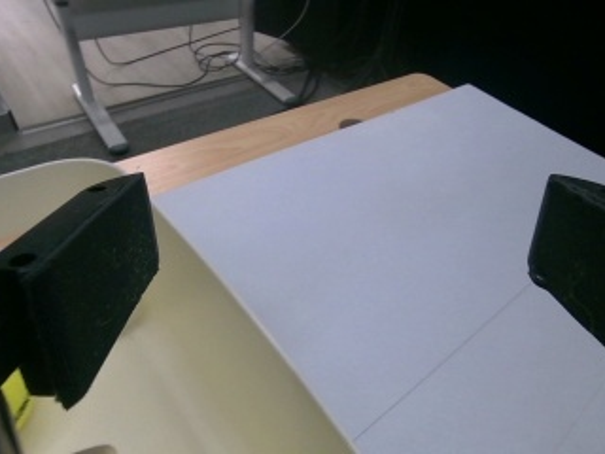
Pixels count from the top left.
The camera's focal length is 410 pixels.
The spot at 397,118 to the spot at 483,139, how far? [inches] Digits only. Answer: 4.9
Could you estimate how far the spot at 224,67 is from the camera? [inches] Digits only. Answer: 83.9
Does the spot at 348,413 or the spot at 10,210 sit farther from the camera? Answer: spot at 348,413
